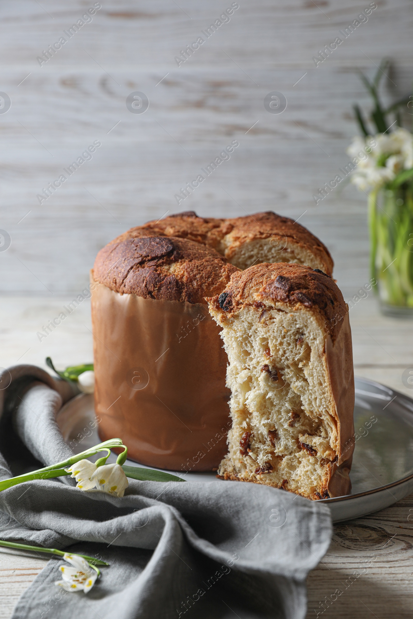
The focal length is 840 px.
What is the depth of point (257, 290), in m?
0.50
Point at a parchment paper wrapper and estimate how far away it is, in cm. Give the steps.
Position in the image: (161, 381)
Endpoints: (92, 278), (198, 470)
Size in the image = √((198 - 92)² + (470 - 278)²) = 219 px
Real size ≈ 13.9 cm
Distance = focal length · real size / size in the image = 840 · 13.9 / 219 = 53.3 cm
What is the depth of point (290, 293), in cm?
48.4
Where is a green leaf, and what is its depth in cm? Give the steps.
Position in the image: (149, 475)
Endpoints: (123, 470), (184, 480)
Size in the image = √((184 - 123)² + (480 - 470)²) = 62 px
Real size ≈ 3.7 cm
Distance = focal length · real size / size in the image = 840 · 3.7 / 62 = 50.1 cm
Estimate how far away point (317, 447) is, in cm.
50.0
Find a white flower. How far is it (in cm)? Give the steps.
Position in the image: (77, 574)
Endpoints: (63, 555), (89, 590)
Size in the image = √((89 - 63)² + (590 - 555)²) = 44 px
Real size ≈ 2.2 cm
Distance = focal length · real size / size in the image = 840 · 2.2 / 44 = 42.0 cm
